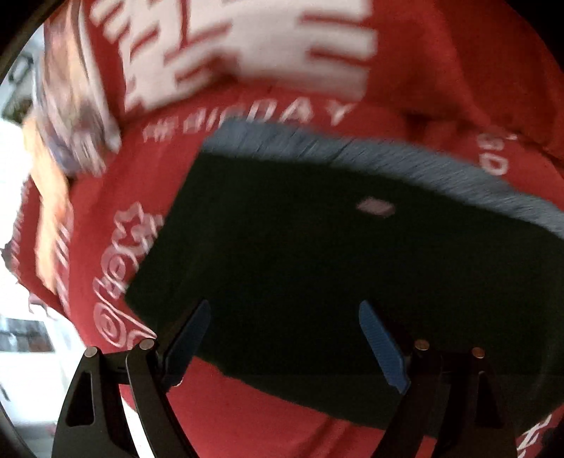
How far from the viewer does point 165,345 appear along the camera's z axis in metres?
0.068

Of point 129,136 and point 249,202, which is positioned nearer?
point 249,202

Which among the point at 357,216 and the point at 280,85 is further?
the point at 280,85

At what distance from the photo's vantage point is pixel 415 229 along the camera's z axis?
4.46 inches

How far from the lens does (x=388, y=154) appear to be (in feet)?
0.371

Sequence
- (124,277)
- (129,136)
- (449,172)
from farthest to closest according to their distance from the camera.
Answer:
(129,136) → (124,277) → (449,172)

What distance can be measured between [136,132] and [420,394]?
1.251ft

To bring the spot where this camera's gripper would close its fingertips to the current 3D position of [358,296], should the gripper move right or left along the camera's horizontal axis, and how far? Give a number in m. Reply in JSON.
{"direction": "right", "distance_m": 0.042}

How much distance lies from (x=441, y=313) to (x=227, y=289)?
0.131 metres

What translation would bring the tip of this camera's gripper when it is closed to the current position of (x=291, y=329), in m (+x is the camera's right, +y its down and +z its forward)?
(0.005, 0.017, -0.012)

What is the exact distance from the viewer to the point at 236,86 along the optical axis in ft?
0.684

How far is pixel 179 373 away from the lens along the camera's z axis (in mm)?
66

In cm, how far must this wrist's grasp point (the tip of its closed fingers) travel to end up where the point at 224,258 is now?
4.4

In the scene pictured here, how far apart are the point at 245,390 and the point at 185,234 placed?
0.119m

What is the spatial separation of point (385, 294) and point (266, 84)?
0.772ft

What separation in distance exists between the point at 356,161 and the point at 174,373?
0.457 feet

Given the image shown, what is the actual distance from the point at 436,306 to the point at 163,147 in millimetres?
290

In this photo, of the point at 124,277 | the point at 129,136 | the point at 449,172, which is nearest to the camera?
the point at 449,172

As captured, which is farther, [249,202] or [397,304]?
[249,202]

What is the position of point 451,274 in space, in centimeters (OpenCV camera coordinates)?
(10.0, 2.1, 10.1)

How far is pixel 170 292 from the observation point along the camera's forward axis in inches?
5.27

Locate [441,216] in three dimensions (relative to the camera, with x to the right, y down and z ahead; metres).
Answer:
(0.099, -0.015, 0.110)

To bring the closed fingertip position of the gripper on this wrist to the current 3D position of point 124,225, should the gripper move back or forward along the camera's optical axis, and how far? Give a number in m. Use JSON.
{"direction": "forward", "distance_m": 0.057}

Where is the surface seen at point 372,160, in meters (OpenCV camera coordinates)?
(0.053, -0.048, 0.116)

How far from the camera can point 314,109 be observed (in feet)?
0.586

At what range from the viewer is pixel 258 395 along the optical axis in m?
0.124

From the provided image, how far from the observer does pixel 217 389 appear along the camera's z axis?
0.422 feet
